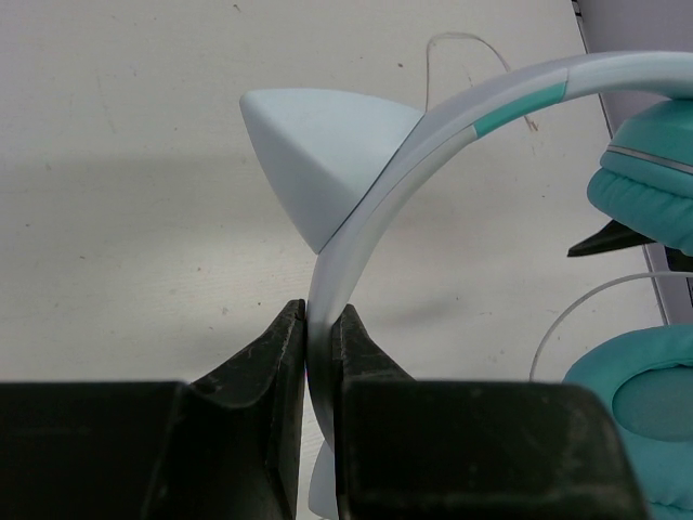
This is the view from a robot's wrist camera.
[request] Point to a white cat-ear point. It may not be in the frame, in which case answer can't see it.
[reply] (314,152)
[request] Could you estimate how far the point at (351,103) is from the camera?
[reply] Roughly 113 millimeters from the viewpoint.
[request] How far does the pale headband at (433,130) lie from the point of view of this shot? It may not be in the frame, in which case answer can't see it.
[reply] Looks like 104 millimeters.
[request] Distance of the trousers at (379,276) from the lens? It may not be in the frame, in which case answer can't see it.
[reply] can't see it
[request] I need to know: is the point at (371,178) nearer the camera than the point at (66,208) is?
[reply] yes
